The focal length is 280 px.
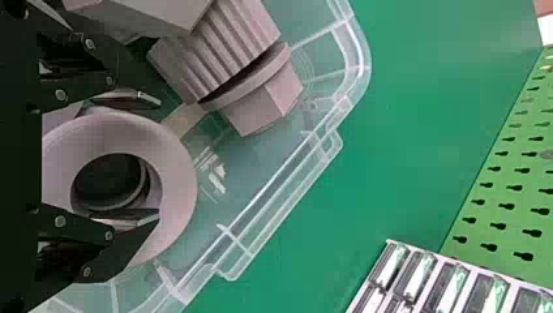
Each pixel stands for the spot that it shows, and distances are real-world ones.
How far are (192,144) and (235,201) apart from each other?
0.126 meters

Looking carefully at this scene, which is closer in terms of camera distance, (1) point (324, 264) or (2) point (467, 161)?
(1) point (324, 264)

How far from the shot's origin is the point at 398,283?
0.401 meters

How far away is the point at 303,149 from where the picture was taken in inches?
7.99

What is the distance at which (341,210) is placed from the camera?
1.374 feet

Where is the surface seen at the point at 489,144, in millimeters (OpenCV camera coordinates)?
(508, -36, 668)

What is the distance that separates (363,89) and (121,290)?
22.7 centimetres

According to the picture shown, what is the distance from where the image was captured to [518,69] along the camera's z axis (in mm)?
744

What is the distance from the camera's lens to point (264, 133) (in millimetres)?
259

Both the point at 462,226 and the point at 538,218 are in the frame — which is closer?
the point at 538,218

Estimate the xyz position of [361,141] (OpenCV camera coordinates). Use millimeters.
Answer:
(130, -27, 437)

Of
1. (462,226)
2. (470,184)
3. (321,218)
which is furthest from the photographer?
(470,184)

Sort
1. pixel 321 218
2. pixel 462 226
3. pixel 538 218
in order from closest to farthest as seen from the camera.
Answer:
pixel 321 218 → pixel 538 218 → pixel 462 226

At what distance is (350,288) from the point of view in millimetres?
433

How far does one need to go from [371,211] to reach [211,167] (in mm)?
290

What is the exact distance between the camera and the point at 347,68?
0.783 ft

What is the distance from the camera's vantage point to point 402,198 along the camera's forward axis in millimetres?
494

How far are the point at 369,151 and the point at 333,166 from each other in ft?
0.261

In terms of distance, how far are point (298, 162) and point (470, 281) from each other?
314 mm

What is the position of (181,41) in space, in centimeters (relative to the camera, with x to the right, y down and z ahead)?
(-6.7, -8.2, 19.5)

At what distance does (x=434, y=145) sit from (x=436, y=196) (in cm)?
10.1

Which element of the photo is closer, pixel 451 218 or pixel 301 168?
pixel 301 168

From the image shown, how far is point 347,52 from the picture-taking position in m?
0.233
